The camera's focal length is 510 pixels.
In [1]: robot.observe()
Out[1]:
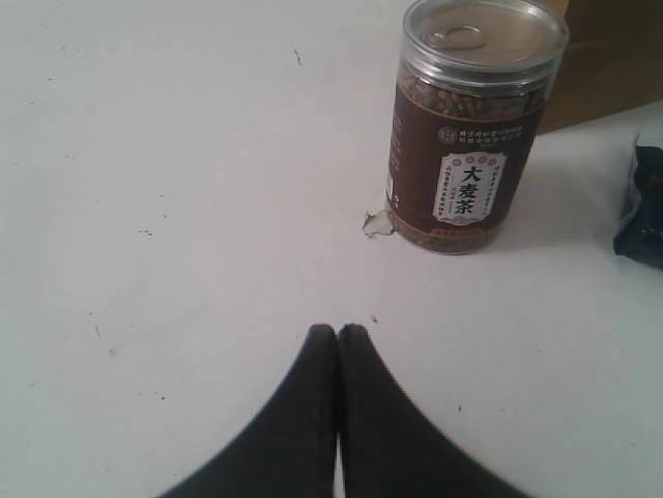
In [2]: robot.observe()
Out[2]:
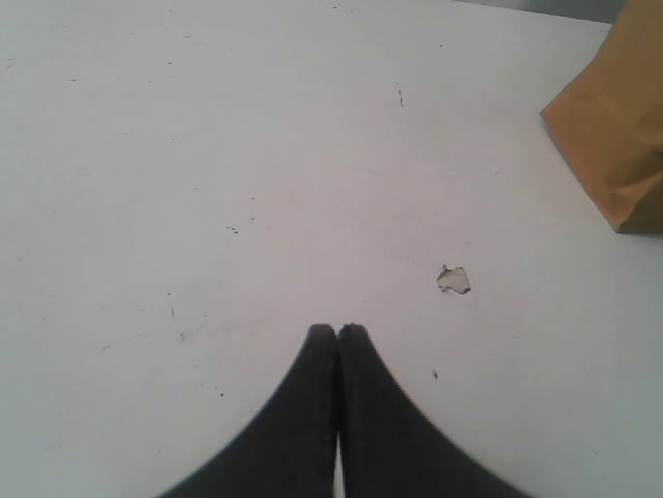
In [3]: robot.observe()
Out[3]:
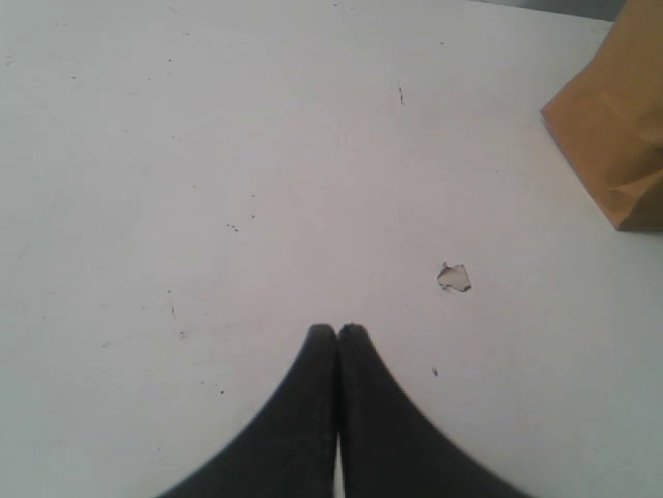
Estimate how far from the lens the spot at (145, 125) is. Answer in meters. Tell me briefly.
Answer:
0.384 metres or so.
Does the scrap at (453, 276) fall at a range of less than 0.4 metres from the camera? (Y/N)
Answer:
Y.
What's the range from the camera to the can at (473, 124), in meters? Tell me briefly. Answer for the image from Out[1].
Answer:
Roughly 0.230 metres from the viewpoint.
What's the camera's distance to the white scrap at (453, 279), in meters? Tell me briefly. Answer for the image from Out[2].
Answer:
About 0.315 metres.
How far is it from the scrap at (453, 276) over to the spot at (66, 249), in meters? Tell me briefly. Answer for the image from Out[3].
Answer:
About 0.228 metres.
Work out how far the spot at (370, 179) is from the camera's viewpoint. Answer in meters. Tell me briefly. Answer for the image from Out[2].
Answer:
0.376 metres from the camera.
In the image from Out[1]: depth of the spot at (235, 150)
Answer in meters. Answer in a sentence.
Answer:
It's roughly 0.370 metres from the lens.
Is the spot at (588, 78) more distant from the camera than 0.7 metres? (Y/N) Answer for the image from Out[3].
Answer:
N.
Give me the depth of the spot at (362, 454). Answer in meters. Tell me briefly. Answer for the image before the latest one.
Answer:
Somewhere near 0.068 metres.
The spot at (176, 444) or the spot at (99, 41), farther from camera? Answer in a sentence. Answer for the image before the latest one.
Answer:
My answer is the spot at (99, 41).
